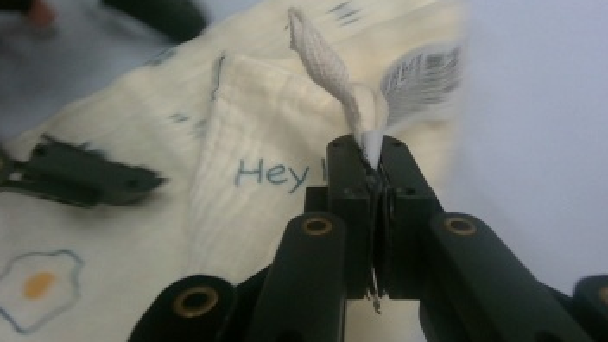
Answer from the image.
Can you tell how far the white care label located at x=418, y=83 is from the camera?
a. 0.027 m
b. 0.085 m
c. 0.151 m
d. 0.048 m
c
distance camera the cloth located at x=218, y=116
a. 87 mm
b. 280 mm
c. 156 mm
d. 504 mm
c
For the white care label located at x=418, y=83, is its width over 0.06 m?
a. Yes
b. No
b
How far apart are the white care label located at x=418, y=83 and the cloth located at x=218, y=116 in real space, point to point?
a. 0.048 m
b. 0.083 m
b
